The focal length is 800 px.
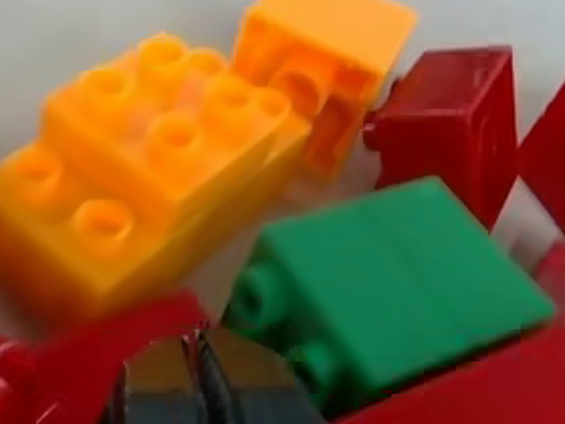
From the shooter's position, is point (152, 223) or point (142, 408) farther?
point (152, 223)

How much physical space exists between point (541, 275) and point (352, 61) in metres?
0.053

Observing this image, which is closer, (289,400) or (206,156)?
(289,400)

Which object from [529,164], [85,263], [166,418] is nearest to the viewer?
[166,418]

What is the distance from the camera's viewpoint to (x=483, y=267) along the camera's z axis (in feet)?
0.411

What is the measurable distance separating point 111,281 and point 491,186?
0.263ft

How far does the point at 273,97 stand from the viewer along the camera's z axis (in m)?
0.145

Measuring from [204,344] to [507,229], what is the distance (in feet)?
0.343

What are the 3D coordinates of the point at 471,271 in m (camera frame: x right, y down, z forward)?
(0.028, 0.009, 0.125)

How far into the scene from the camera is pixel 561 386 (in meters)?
0.112

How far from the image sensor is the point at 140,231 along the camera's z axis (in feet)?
0.411

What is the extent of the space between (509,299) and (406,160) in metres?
0.044

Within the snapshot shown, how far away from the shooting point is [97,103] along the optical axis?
0.129 m

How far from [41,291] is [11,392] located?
35 mm

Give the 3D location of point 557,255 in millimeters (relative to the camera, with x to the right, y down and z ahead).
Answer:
(51, 9, 160)

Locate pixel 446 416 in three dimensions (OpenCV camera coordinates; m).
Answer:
(0.021, 0.026, 0.105)

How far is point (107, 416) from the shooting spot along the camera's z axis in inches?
2.90

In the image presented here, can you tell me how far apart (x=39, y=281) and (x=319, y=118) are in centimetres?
6.7

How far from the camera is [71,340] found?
0.110 meters

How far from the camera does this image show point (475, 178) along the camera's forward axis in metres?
0.154

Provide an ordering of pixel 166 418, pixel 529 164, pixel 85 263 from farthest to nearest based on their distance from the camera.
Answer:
pixel 529 164
pixel 85 263
pixel 166 418

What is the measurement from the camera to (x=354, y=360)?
0.357 ft
